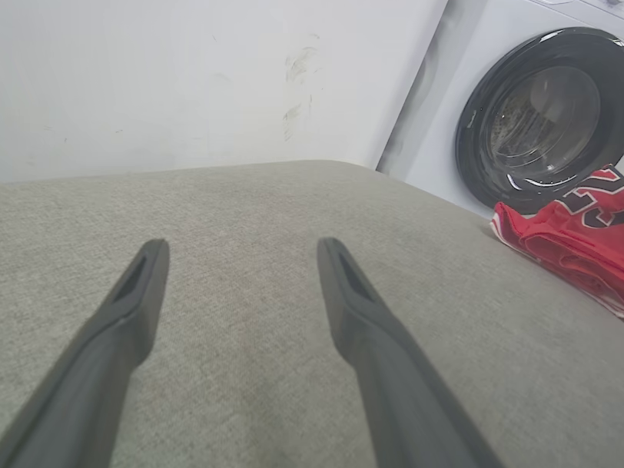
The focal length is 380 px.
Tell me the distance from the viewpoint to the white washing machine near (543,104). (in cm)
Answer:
102.6
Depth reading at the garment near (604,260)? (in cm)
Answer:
36.4
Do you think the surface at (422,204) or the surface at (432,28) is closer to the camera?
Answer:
surface at (422,204)
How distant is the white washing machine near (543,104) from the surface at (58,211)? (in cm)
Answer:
114.5
